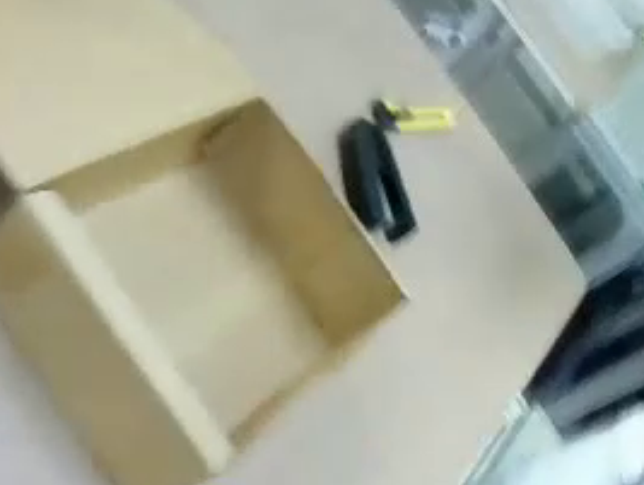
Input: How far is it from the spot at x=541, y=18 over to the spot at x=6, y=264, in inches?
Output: 65.3
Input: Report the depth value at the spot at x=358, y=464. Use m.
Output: 0.637
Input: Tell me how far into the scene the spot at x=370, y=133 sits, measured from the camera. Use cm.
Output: 81.6
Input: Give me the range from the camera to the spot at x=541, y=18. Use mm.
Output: 1894
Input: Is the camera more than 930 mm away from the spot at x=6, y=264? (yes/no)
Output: No
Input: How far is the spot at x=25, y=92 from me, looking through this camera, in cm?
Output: 48.3
